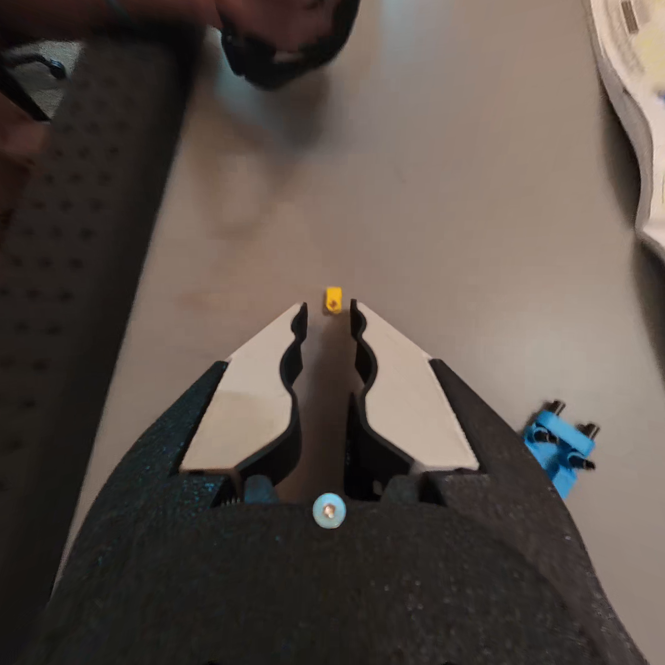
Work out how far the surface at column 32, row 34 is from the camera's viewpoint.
Estimated at 235 mm.
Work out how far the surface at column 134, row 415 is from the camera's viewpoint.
Estimated at 168 mm.
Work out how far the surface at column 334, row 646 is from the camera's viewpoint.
Estimated at 38 mm.
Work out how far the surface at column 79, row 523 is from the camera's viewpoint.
Estimated at 157 mm.
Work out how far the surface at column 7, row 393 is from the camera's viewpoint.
Estimated at 160 mm.
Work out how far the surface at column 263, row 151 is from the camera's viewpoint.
Estimated at 204 mm.
